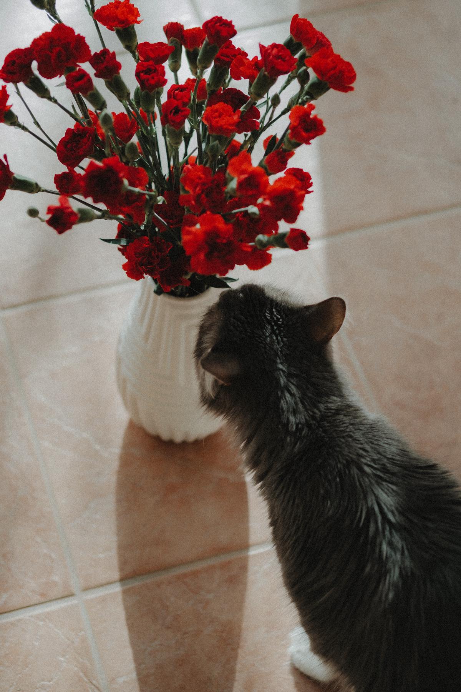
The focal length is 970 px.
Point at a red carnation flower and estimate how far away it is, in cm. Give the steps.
Location: (209, 243)
Endpoints: (191, 214), (225, 274)
Apparent size = sqrt((225 - 191)^2 + (274 - 214)^2) = 69 px
True size: about 5.9 cm
Depth = focal length * true size / apparent size = 970 * 5.9 / 69 = 82.9 cm
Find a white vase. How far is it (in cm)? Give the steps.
Location: (163, 365)
Endpoints: (149, 277), (170, 439)
Apparent size = sqrt((170 - 149)^2 + (439 - 277)^2) = 163 px
True size: about 19.4 cm
Depth = focal length * true size / apparent size = 970 * 19.4 / 163 = 115.4 cm
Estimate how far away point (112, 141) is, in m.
0.897
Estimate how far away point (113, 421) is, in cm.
132.8
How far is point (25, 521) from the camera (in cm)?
124.8
